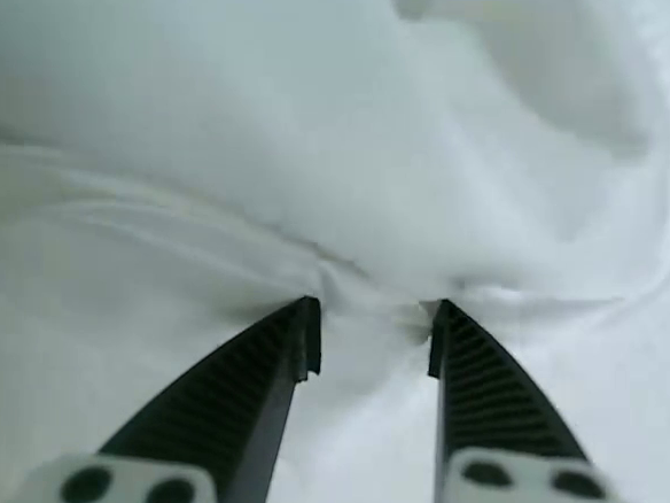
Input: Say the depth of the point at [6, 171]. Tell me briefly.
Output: Close to 11.7 cm.
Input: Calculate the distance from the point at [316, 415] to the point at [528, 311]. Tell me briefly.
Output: Just about 6.2 cm.
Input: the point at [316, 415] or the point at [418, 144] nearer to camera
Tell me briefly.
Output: The point at [418, 144] is nearer.
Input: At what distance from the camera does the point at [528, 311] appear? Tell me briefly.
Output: It's roughly 12.7 cm from the lens.
